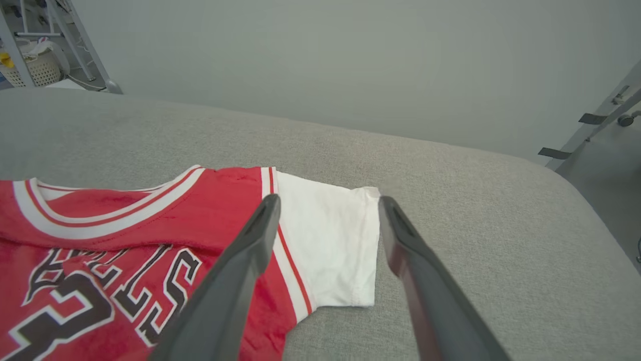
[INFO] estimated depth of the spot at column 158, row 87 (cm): 62.6
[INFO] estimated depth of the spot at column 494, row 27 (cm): 36.4
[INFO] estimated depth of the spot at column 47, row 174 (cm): 25.0
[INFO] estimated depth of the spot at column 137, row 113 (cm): 34.4
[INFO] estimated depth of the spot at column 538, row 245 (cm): 24.5
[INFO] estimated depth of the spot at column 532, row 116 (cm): 44.1
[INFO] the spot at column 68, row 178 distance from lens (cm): 24.8
